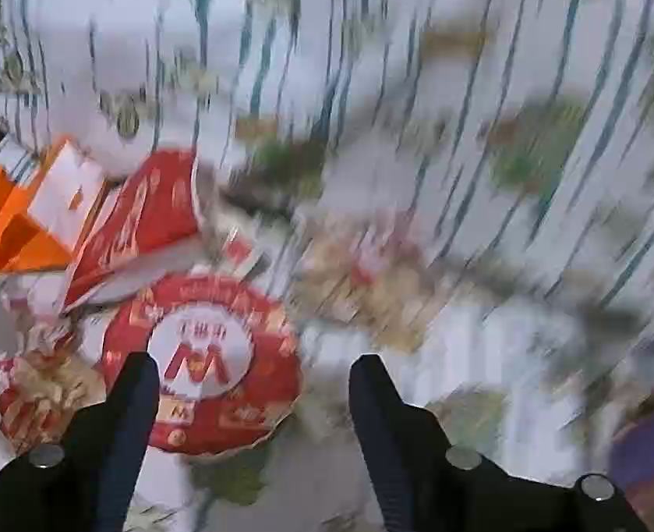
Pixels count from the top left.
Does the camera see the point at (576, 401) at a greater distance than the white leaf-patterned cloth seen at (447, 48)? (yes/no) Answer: Yes.
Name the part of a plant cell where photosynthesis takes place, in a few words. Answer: The chloroplast
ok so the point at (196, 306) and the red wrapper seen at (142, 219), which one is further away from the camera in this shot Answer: The red wrapper seen at (142, 219).
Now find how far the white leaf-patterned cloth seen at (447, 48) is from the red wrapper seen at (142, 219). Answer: About 20.2 centimeters.
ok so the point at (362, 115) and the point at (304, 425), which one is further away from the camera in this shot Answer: The point at (304, 425).
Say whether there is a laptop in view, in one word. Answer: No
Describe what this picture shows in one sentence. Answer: A blurry view past two black gripper fingers shows red and orange packages and other small items on a white cloth with a blue-green striped and leafy pattern.
